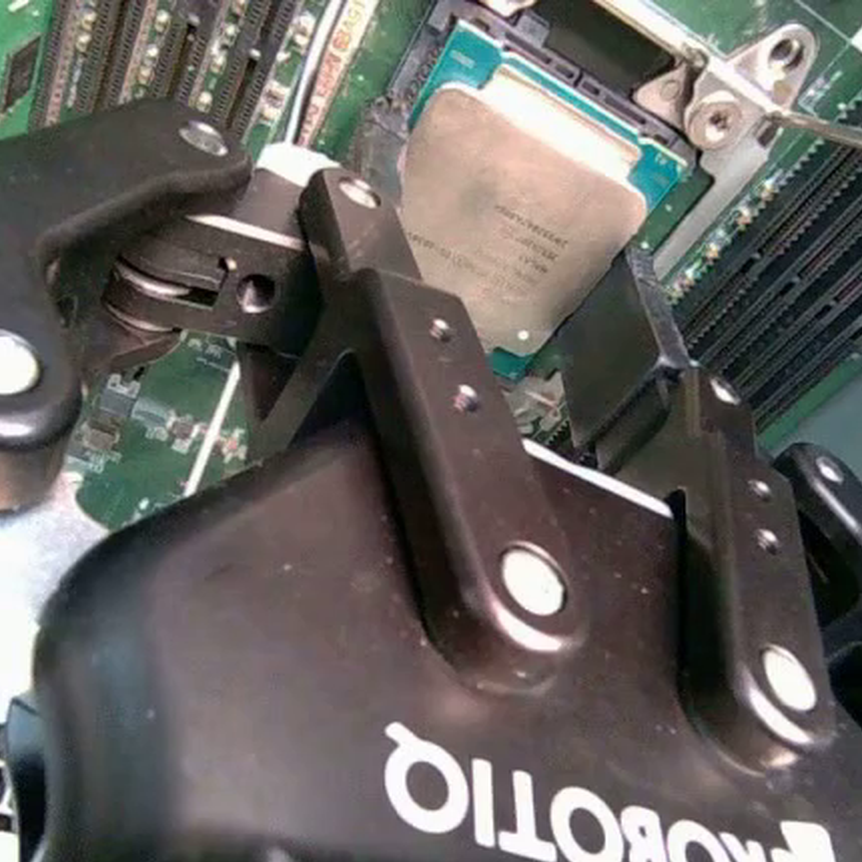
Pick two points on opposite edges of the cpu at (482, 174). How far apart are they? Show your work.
Actual size ≈ 4.3 cm
Edge pixels: (414, 117), (602, 273)
Size in the image = sqrt((602 - 414)^2 + (273 - 117)^2) = 244 px
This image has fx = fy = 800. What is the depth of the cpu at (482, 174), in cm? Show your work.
Distance from the camera = focal length * actual size / size in the image = 800 * 4.3 / 244 = 14.1 cm
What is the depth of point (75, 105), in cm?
13.1
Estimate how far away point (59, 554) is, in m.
0.063
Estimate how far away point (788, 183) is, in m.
0.141
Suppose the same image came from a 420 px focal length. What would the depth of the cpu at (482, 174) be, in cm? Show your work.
Distance from the camera = focal length * actual size / size in the image = 420 * 4.3 / 244 = 7.4 cm
